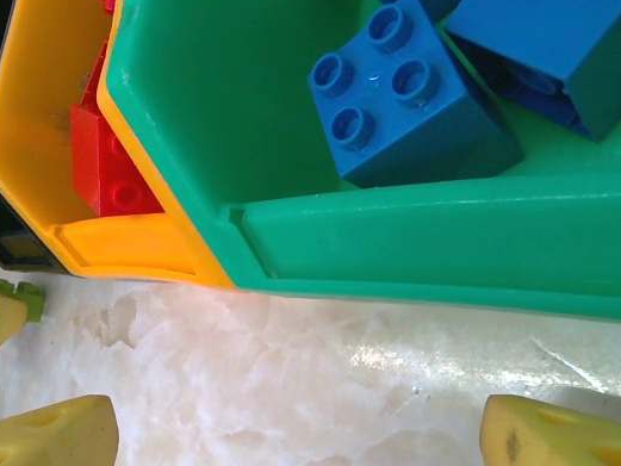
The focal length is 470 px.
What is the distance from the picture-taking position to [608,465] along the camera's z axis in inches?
2.81

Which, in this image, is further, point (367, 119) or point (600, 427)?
point (367, 119)

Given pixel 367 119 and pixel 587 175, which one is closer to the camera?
pixel 587 175

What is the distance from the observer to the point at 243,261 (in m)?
0.115

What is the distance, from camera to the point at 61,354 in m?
0.282

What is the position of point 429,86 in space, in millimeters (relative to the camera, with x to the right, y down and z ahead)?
(22, -27, 88)

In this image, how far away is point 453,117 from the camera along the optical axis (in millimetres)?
91

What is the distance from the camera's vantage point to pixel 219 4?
118mm

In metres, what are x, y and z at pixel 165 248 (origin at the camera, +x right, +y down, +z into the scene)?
(-0.044, 0.005, 0.140)

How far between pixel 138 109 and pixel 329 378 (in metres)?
0.095

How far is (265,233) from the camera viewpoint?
10.8 cm

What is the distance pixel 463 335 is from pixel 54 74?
19.8cm

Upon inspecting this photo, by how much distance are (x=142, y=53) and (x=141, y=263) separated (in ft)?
0.263

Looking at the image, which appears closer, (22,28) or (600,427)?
(600,427)

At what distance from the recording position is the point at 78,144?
6.19 inches

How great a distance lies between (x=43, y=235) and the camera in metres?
0.195

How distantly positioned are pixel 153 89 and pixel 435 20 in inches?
3.40
